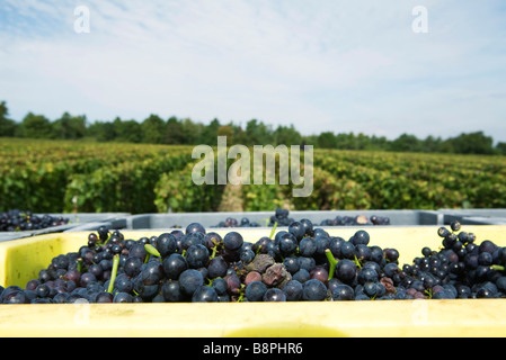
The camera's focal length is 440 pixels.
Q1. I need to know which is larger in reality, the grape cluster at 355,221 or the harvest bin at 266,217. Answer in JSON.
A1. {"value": "harvest bin"}

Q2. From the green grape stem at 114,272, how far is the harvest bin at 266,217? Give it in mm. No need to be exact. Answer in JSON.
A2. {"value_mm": 397}

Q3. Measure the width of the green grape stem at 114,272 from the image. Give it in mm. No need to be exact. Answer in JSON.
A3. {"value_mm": 4}

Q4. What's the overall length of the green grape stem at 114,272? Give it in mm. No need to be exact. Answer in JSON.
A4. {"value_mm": 37}

